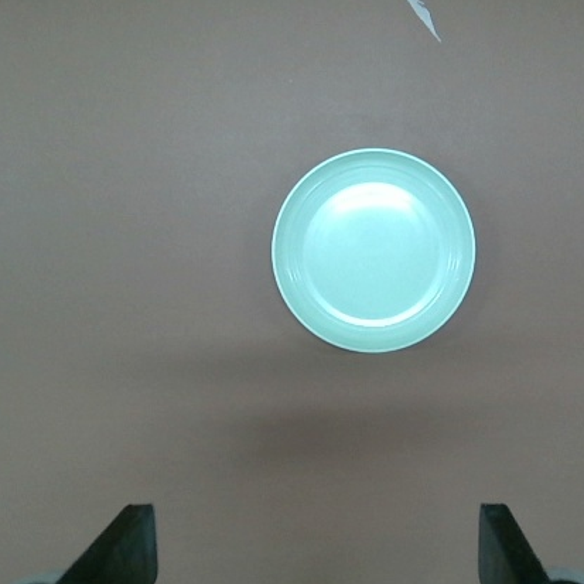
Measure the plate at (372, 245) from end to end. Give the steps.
Actual size ≈ 19.6 cm
Edge pixels: (373, 149), (373, 351)
Apparent size = 351 − 149 = 202 px
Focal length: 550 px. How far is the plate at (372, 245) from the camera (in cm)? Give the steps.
Distance from the camera = focal length × actual size / apparent size = 550 × 19.6 / 202 = 53.4 cm
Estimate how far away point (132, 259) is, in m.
0.549
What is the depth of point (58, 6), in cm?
51.4
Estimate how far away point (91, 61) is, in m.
0.522
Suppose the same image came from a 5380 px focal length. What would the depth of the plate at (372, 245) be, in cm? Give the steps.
Distance from the camera = focal length × actual size / apparent size = 5380 × 19.6 / 202 = 522.0 cm
